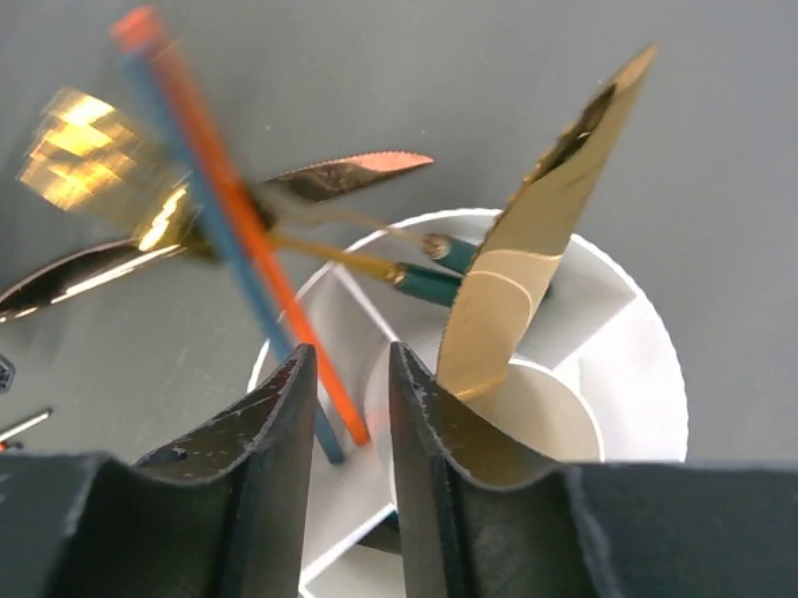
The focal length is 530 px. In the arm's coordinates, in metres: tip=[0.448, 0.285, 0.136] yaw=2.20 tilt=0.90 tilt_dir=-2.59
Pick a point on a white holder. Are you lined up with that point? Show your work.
White holder: pixel (601, 338)
Going straight down, the gripper lands at: (334, 328)
Offset right in the image ≈ 0.087 m
Offset up in the image ≈ 0.002 m
Image right, in the arm's axes = (cos(yaw), sin(yaw)) = (cos(2.20), sin(2.20)) = (-0.589, 0.808)
Image up, in the arm's axes = (-sin(yaw), cos(yaw)) = (-0.808, -0.589)
Move = offset right × image right + offset up × image up = 0.087 × (-0.589, 0.808) + 0.002 × (-0.808, -0.589) = (-0.053, 0.069) m
Goal = tip + move = (0.448, 0.285) + (-0.053, 0.069) = (0.395, 0.354) m
Length of the move = √((-0.053)² + 0.069²) = 0.087 m
Lined up (within 0.02 m)? 0.087 ≥ 0.02, so no
